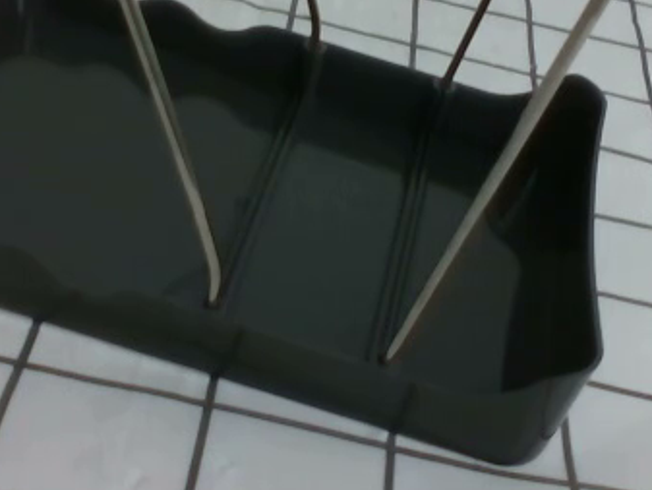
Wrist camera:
* **camera-to-point at [237, 272] distance (millimeters):** 344
* **more distant: the point at [298, 394] or the point at [424, 281]:** point at [424, 281]
* **dist the point at [237, 272] to the point at [219, 409] (millimeters):** 53
* **nearer item, the point at [643, 270] vs the point at [393, 370]:** point at [393, 370]
